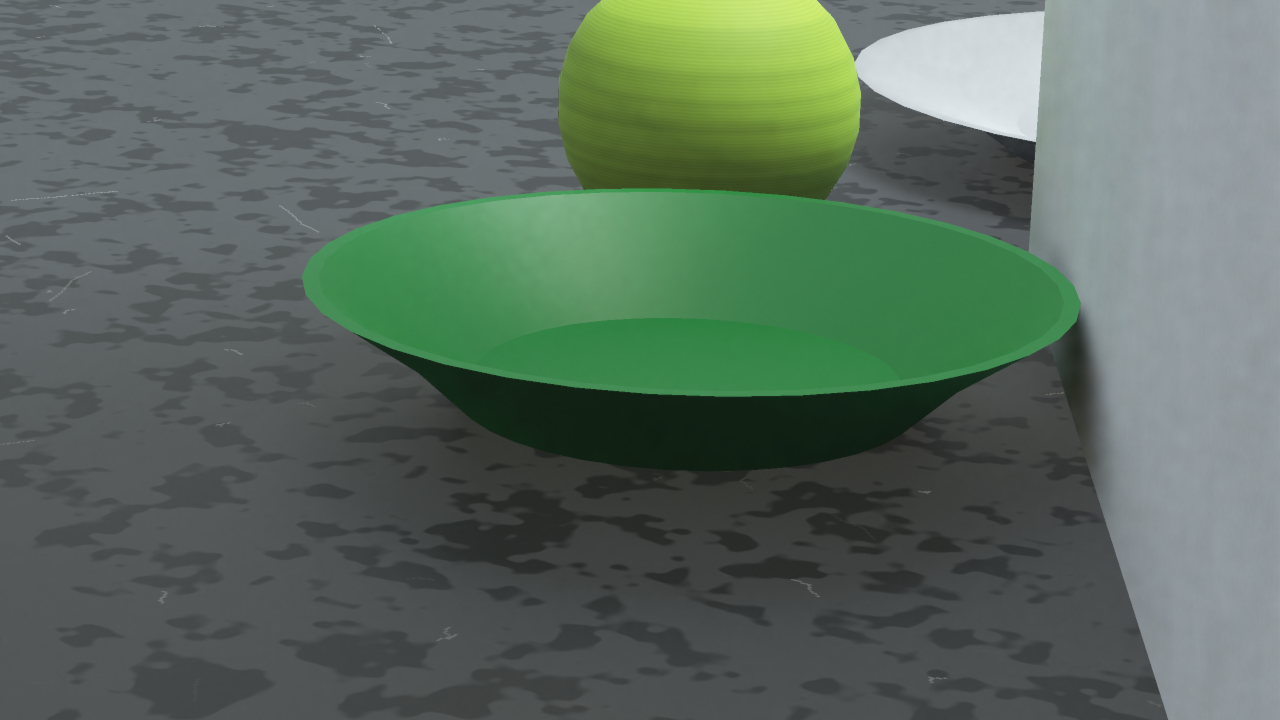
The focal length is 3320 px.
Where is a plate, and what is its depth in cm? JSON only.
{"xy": [690, 319], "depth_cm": 64.8}
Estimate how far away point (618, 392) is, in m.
0.54
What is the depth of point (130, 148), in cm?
79.0
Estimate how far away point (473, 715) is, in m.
0.47
